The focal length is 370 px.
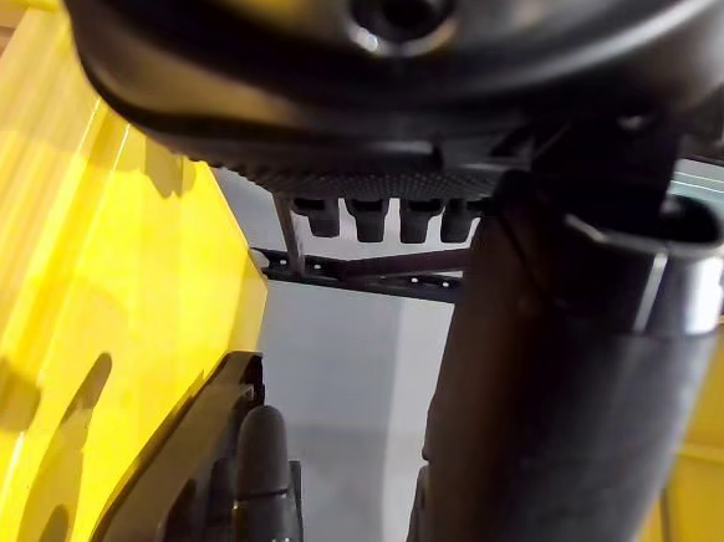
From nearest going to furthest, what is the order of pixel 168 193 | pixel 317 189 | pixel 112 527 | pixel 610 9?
pixel 610 9 < pixel 317 189 < pixel 112 527 < pixel 168 193

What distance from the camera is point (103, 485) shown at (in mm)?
197

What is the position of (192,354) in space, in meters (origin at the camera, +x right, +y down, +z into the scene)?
(-0.136, 0.068, 0.306)

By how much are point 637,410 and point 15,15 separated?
252 millimetres

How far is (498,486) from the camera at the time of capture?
5.6cm

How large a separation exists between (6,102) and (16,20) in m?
0.045

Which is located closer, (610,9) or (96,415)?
(610,9)

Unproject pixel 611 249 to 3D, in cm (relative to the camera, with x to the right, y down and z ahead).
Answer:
(2.8, -0.2, 4.1)

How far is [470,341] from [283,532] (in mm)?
105

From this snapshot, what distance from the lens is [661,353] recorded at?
43 mm

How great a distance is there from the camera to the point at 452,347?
0.067 metres

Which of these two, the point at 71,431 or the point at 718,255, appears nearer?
the point at 718,255

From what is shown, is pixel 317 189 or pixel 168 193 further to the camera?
pixel 168 193

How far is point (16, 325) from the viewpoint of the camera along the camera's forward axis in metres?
0.134

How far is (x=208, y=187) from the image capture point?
11.88 inches

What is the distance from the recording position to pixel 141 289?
0.704 feet

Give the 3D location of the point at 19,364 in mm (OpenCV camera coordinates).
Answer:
(-120, 33, 135)

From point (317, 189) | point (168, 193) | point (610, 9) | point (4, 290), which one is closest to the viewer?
point (610, 9)

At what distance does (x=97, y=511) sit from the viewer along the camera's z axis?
0.193 m

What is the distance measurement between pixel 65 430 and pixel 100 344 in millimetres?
38

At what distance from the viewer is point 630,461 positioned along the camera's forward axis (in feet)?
0.160

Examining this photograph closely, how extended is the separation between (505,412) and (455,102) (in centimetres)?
4.3
